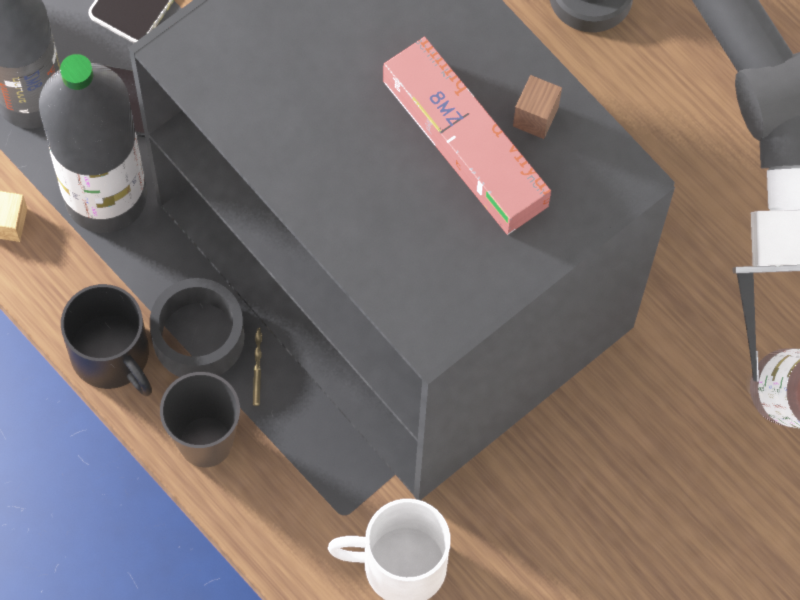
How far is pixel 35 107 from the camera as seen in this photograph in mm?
2746

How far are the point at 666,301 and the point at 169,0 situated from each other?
0.63 metres

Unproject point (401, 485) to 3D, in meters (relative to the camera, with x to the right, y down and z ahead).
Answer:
(0.002, 0.189, 2.661)

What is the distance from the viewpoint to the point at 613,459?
2.67 m

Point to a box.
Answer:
(466, 135)

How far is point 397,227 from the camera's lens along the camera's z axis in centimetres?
235.3

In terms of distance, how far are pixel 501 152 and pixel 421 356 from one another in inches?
7.79

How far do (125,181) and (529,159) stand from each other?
0.48 metres

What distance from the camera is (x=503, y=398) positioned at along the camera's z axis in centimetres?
255.6

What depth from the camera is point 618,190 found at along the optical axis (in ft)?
7.77

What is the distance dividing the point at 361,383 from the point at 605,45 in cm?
47.2

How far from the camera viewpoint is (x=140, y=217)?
2758 millimetres

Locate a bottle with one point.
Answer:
(93,145)

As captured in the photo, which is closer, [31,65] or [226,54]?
[226,54]

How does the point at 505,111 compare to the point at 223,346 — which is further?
the point at 223,346

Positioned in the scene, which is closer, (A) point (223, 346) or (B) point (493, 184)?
(B) point (493, 184)

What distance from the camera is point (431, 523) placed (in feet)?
8.50

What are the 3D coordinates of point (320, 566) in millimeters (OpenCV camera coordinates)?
(-80, 269, 2630)

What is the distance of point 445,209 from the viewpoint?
7.741 ft
